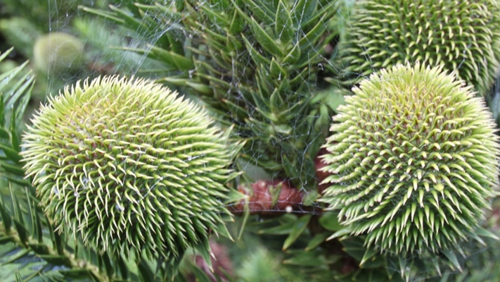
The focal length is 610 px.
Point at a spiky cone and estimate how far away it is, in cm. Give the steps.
Position in the image: (129, 167)
Edges: (28, 129), (228, 213)
Size in pixels = sqrt((228 - 28)**2 + (213 - 129)**2) = 217 px
True size ~ 13.5 cm
Depth = focal length * true size / size in pixels = 610 * 13.5 / 217 = 37.9 cm
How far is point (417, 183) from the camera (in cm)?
37.6
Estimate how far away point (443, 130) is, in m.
0.373
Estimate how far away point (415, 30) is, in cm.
42.1
